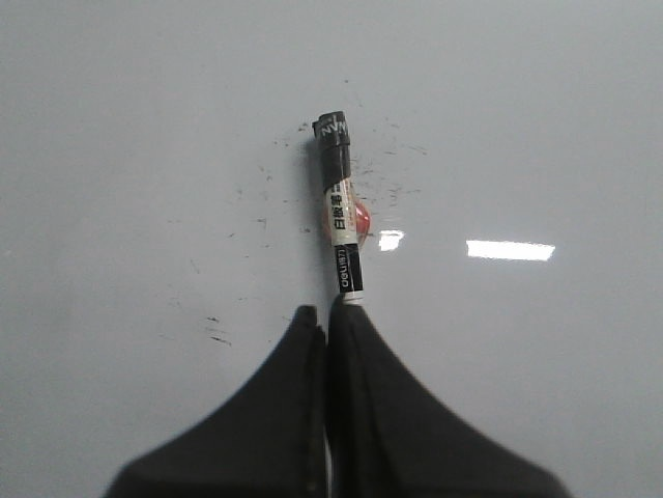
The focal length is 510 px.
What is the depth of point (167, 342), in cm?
31.5
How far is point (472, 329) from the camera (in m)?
0.313
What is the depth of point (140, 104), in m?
0.331
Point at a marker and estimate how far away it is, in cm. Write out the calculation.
Position in the image: (329, 129)
Edges: (325, 210), (355, 206)
Size in pixels = √((355 - 325)² + (210 - 206)²) = 30 px
Physical size ≈ 1.8 cm
Distance = focal length · physical size / size in pixels = 510 · 1.8 / 30 = 30.6 cm
